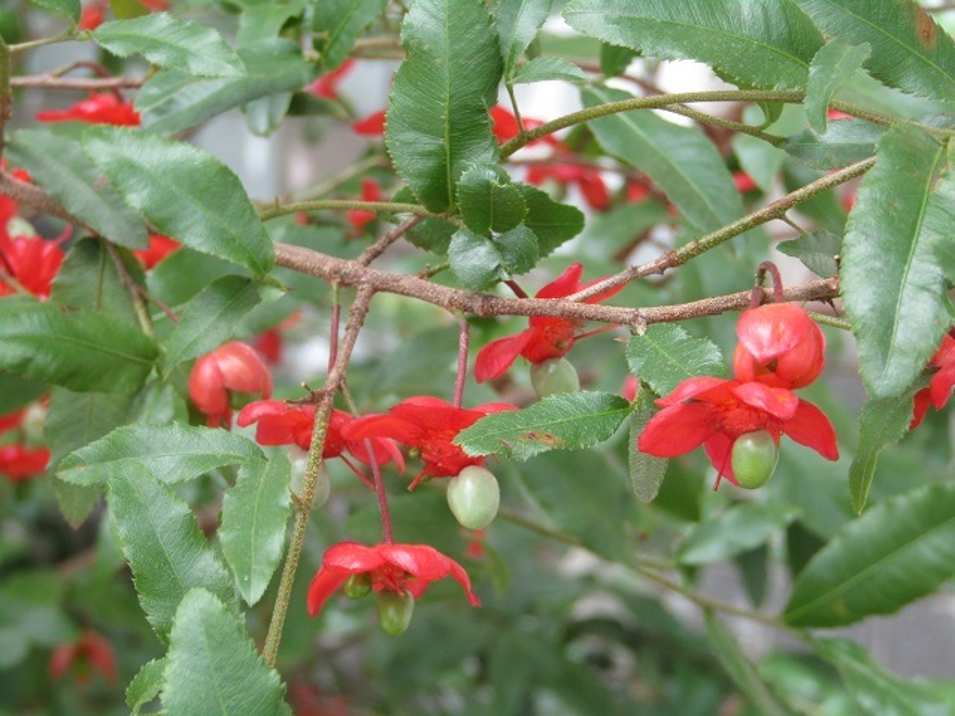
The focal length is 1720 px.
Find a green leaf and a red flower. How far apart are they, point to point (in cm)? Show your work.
Green leaf: pixel (899, 263), depth ~ 19.2 cm
Red flower: pixel (731, 421), depth ~ 21.4 cm
Offset in the image plane ~ 2.4 cm
Depth offset = 21.4 - 19.2 = 2.2 cm
Total distance = sqrt(offset in the image plane**2 + depth offset**2) = sqrt(2.4**2 + 2.2**2) = 3.3 cm
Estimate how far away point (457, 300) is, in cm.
23.2
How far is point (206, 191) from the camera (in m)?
0.25
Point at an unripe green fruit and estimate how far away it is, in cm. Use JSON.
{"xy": [473, 497], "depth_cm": 22.5}
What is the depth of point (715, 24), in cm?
22.0
